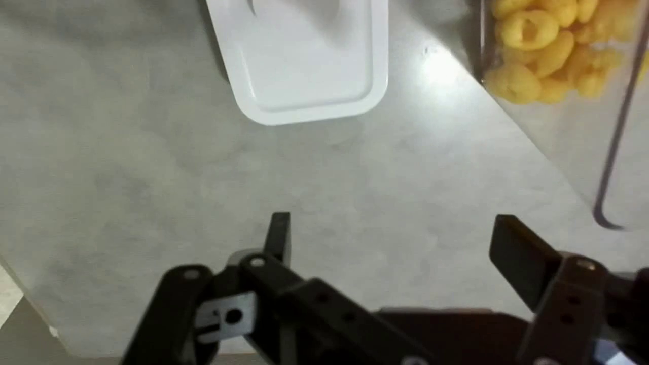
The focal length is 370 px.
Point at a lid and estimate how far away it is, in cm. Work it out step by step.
Pixel: (315, 66)
Opposite edges: (223, 62), (388, 62)
Apparent size = 388 - 223 = 165 px
True size ≈ 12.2 cm
Distance = focal length × true size / apparent size = 370 × 12.2 / 165 = 27.4 cm
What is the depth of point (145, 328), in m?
0.09
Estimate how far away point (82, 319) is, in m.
0.48
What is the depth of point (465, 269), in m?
0.43
